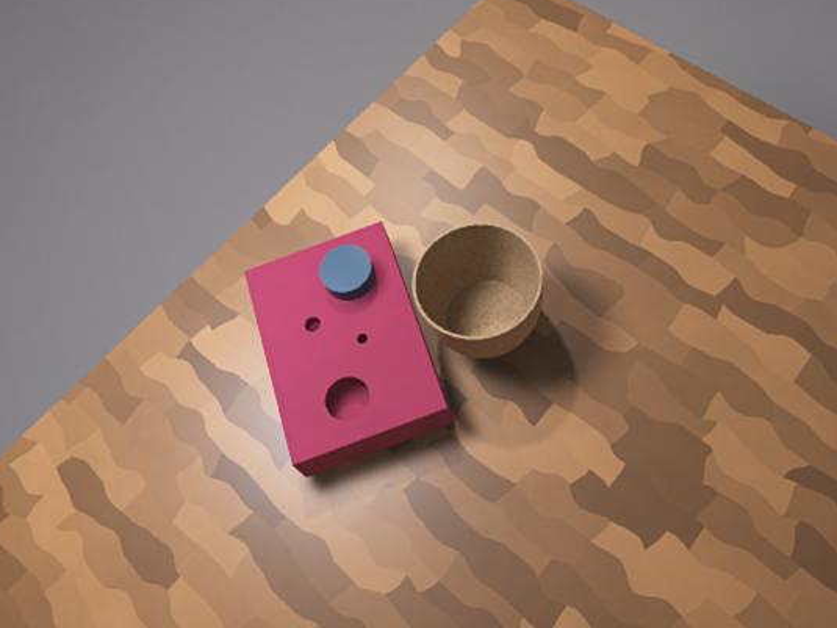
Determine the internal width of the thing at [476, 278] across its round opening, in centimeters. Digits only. 9.5
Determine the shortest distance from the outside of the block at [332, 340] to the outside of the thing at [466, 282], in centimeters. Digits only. 0.7
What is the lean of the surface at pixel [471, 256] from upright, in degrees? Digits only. 12
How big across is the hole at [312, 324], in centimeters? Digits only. 1.3
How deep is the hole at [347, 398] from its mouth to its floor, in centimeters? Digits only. 1.9
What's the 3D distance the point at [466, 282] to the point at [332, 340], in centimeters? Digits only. 12.5
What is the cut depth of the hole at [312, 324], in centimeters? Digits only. 1.1
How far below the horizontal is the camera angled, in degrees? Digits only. 63
